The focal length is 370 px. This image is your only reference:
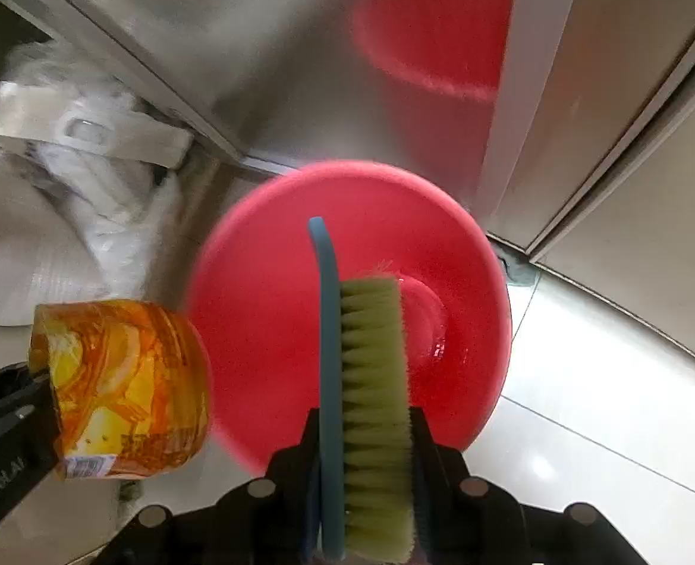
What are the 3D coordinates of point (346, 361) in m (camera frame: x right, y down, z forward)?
(0.000, 0.024, 0.108)

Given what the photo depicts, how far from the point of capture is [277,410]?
0.255 m

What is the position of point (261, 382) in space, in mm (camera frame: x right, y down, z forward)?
(-64, 71, 253)

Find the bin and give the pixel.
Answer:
[269, 336]

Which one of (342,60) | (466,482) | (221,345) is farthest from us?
(221,345)

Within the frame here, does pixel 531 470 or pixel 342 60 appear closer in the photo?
pixel 342 60

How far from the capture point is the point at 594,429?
0.332 metres

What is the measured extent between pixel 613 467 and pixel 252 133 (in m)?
0.564

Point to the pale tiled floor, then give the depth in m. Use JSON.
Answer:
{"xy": [601, 426], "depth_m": 0.330}

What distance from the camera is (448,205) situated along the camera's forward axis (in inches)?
7.41

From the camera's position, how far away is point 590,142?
0.438ft

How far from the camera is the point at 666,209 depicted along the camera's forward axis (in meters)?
0.131

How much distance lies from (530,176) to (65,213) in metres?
0.430

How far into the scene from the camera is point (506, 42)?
11.0 centimetres

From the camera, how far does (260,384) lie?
0.251 m

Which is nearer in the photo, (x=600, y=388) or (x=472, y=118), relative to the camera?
(x=472, y=118)

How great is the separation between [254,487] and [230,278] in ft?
0.505

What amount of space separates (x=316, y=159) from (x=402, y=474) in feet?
1.031

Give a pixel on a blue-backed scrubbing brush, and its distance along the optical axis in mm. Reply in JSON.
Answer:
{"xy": [364, 396], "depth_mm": 98}

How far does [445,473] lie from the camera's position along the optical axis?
75 millimetres
